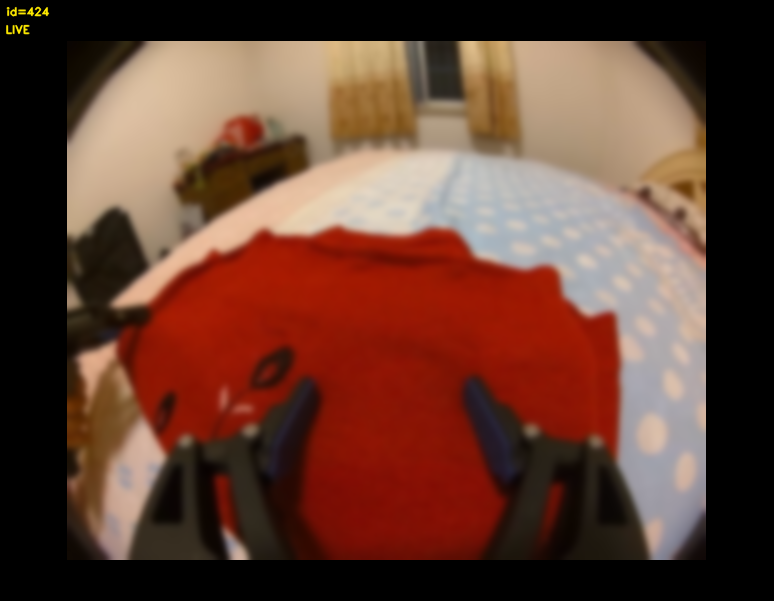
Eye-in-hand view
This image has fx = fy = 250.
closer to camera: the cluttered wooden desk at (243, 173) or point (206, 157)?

Of the cluttered wooden desk at (243, 173) and point (206, 157), nearest the camera position is point (206, 157).

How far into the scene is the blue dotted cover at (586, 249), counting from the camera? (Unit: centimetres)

In this image, the depth of the blue dotted cover at (586, 249) is roughly 23.9 cm.

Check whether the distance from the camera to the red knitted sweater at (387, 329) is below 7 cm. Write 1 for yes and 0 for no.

0

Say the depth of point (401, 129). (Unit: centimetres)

Point (401, 129) lies at roughly 160.8 cm from the camera.

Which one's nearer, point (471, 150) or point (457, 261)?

Of point (471, 150) and point (457, 261), the one in front from the camera's view is point (457, 261).

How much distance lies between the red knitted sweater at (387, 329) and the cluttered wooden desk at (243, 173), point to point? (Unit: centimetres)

The distance of the red knitted sweater at (387, 329) from the cluttered wooden desk at (243, 173) is about 192.8 cm.

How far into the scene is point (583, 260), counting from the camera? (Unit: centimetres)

Point (583, 260) is at a depth of 22.1 cm.

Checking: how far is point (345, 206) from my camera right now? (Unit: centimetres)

The scene depth at point (345, 206) is 38.2 cm.

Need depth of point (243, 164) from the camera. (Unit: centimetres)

Measured from the camera, point (243, 164) is 132.1 cm away.

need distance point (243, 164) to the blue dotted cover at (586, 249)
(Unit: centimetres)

Measured in 3D, the distance from point (243, 164) to the blue dotted cover at (586, 249) is 199.7 cm.

